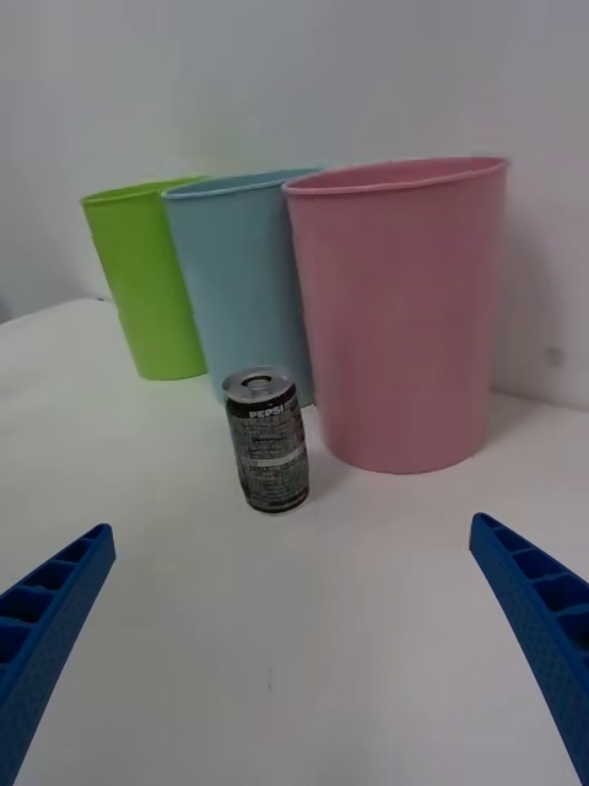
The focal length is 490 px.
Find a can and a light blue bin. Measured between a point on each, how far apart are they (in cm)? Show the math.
Can: at (268, 439), depth ≈ 33.9 cm
Light blue bin: at (239, 278), depth ≈ 43.6 cm
Offset across the image ≈ 14.0 cm
Depth offset = 43.6 - 33.9 = 9.7 cm
Straight-line distance = √(offset across the image² + depth offset²) = √(14.0² + 9.7²) = 17.0 cm
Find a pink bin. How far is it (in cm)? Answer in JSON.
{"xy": [405, 313], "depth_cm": 32.8}
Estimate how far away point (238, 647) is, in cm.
27.8
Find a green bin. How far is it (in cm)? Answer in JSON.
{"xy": [147, 278], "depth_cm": 54.8}
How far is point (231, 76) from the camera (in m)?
0.54
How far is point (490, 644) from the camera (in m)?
0.26
